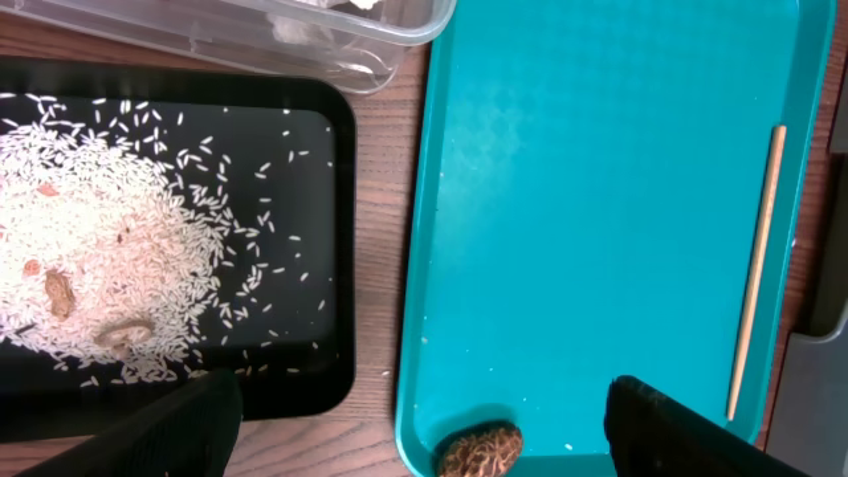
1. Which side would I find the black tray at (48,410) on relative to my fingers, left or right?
left
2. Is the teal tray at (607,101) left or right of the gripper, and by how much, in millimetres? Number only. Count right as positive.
+129
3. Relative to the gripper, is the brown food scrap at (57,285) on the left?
yep
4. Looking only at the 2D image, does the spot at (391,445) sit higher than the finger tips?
nope
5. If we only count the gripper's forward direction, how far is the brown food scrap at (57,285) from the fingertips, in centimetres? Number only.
12.9
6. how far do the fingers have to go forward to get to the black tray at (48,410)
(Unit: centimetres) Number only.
10.2
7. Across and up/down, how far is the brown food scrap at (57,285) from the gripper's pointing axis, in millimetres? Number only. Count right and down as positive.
(-203, +54)
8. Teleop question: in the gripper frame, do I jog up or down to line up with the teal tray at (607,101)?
up
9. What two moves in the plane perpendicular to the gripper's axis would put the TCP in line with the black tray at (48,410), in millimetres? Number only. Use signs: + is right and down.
(-212, +120)
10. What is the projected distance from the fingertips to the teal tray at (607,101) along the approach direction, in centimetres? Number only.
24.6
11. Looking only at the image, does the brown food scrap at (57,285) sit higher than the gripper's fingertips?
yep
